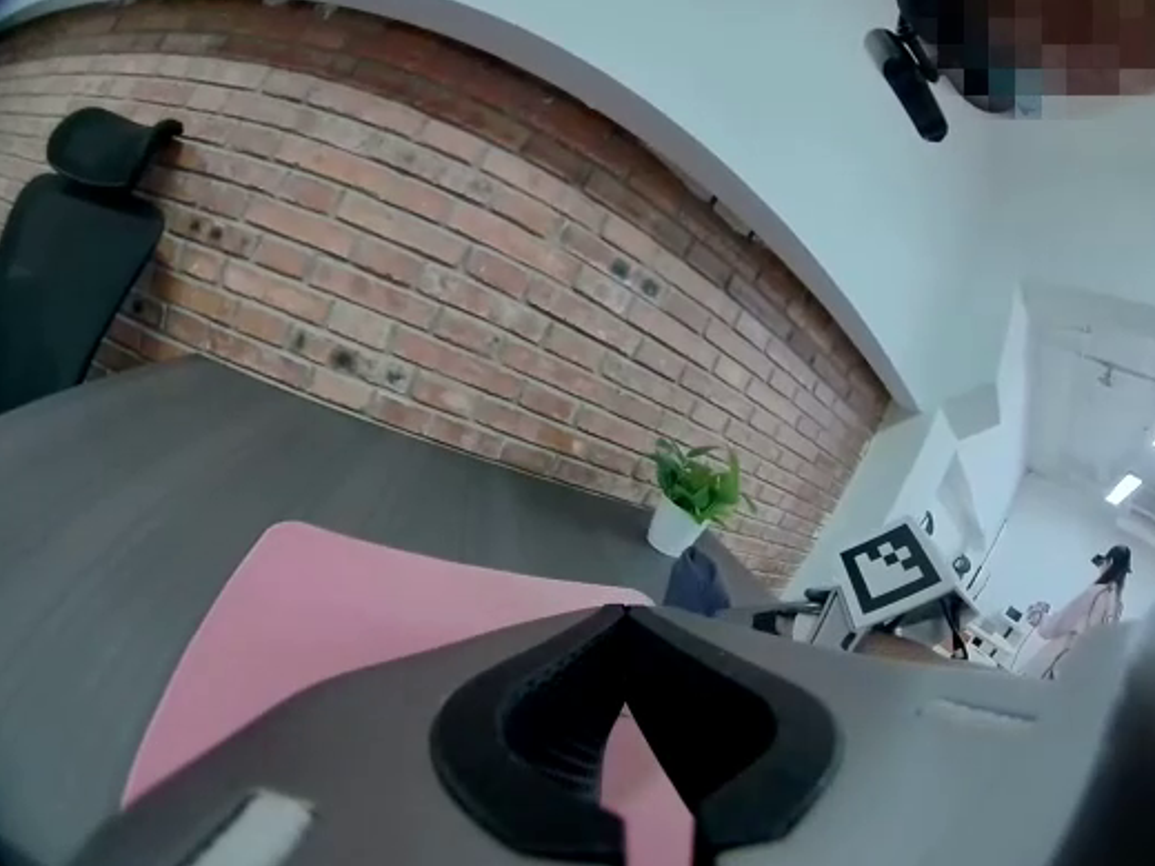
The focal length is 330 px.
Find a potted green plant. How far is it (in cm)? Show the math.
Location: (698, 487)
Opposite edges: (663, 497), (738, 501)
Size in the image = sqrt((738 - 663)^2 + (501 - 497)^2) = 75 px
True size ≈ 13.8 cm
Depth = focal length * true size / size in the image = 330 * 13.8 / 75 = 60.7 cm
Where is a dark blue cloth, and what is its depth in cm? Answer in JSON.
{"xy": [694, 585], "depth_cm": 29.9}
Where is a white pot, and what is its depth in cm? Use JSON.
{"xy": [674, 529], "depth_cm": 59.1}
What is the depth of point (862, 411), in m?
1.024
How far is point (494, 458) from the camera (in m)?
0.627
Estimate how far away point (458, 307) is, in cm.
51.5
